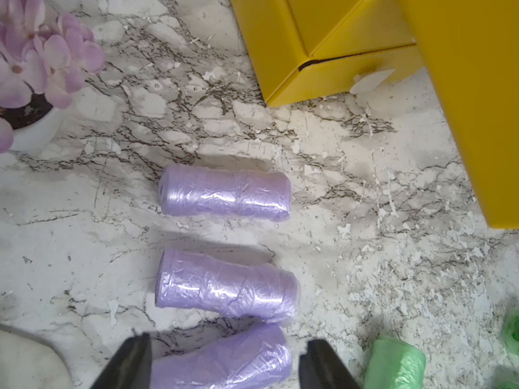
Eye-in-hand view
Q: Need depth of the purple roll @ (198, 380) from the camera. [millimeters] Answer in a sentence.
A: Measured from the camera, the purple roll @ (198, 380) is 216 mm away.
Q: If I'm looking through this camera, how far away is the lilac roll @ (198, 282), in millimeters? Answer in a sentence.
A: The lilac roll @ (198, 282) has a depth from the camera of 230 mm.
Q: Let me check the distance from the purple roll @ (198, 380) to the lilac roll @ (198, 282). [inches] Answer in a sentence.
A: The purple roll @ (198, 380) and the lilac roll @ (198, 282) sit about 2.1 in from each other.
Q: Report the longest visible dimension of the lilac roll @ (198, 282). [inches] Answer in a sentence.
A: Lengthwise, the lilac roll @ (198, 282) comes in at around 3.9 in.
